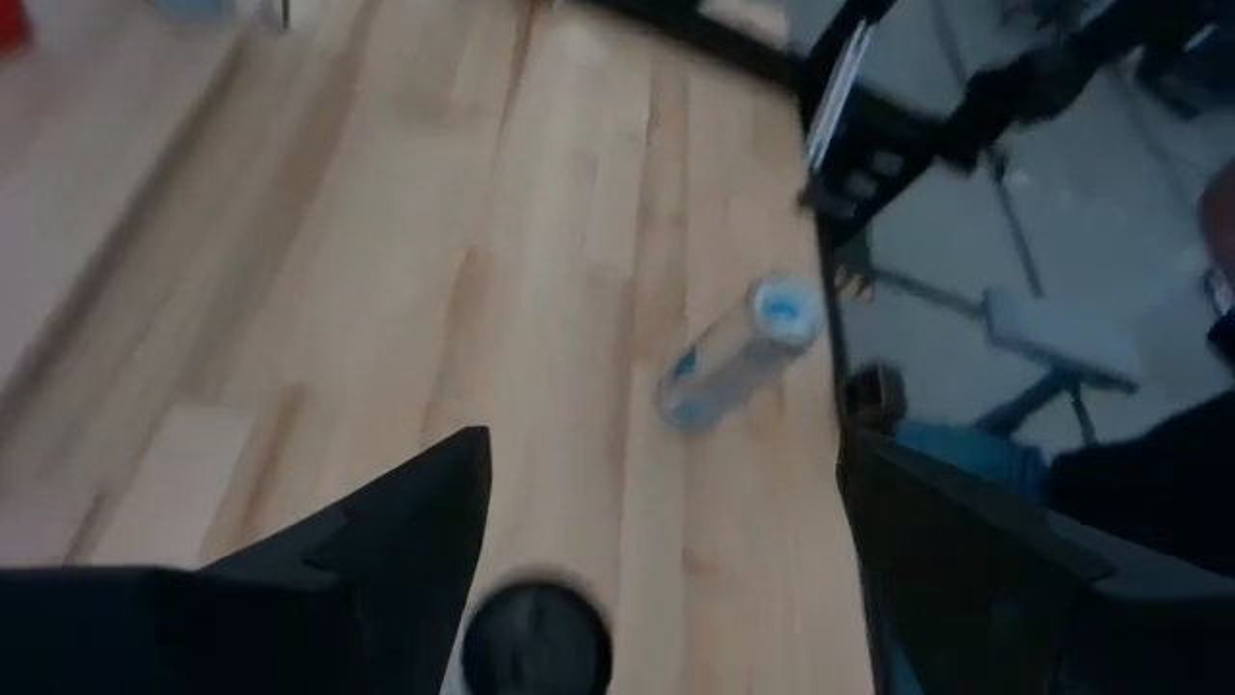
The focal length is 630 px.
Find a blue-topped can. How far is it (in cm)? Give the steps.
Position in the image: (768, 329)
Edge pixels: (715, 324), (769, 381)
Size in pixels = sqrt((769 - 715)**2 + (381 - 324)**2) = 79 px
Physical size ~ 5.0 cm
Distance from the camera = focal length * physical size / size in pixels = 630 * 5.0 / 79 = 39.9 cm
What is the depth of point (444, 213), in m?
0.48
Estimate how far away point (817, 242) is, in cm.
64.9
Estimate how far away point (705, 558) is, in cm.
42.8
